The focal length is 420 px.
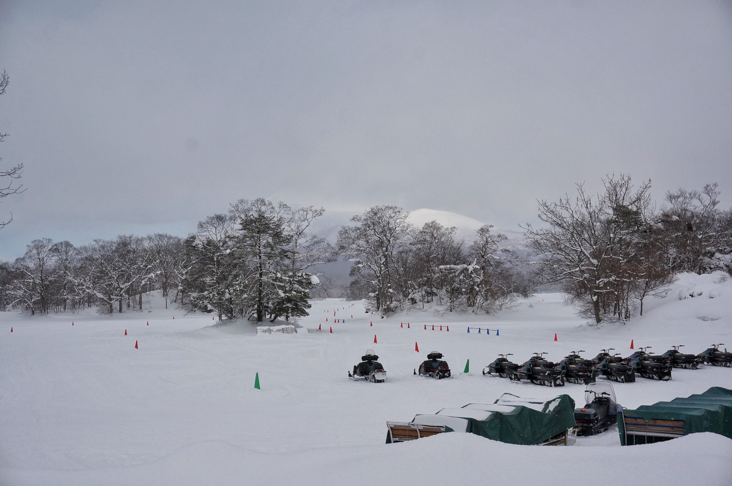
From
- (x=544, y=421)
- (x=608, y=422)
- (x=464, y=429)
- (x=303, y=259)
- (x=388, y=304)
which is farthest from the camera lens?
(x=388, y=304)

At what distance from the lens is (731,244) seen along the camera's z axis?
156ft

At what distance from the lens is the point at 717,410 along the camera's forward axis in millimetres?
7195

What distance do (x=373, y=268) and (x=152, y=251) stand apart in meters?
47.9

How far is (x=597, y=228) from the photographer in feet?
124

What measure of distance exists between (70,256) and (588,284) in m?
81.1

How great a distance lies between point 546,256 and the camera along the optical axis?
3609 cm

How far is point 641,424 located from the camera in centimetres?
745

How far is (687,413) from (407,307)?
4456 cm

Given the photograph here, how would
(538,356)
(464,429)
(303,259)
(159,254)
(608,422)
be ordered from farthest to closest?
1. (159,254)
2. (303,259)
3. (538,356)
4. (608,422)
5. (464,429)

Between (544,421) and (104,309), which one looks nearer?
(544,421)

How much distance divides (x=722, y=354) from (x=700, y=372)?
2187 millimetres

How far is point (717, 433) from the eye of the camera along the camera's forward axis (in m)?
6.89

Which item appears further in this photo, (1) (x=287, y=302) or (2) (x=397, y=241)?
(2) (x=397, y=241)

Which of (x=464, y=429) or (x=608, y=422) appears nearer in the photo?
(x=464, y=429)

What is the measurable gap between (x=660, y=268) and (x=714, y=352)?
16.1 metres

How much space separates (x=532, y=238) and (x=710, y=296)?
1189 cm

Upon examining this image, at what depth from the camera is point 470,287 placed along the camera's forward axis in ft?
165

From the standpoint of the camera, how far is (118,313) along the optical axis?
6253 centimetres

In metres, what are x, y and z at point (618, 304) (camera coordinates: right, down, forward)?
(19.22, 4.71, 32.03)

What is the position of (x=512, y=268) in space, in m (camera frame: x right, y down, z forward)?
(20.76, 3.66, 59.84)

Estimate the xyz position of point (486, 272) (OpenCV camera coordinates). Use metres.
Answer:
(14.35, 3.58, 50.22)

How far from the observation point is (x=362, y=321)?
1855 inches
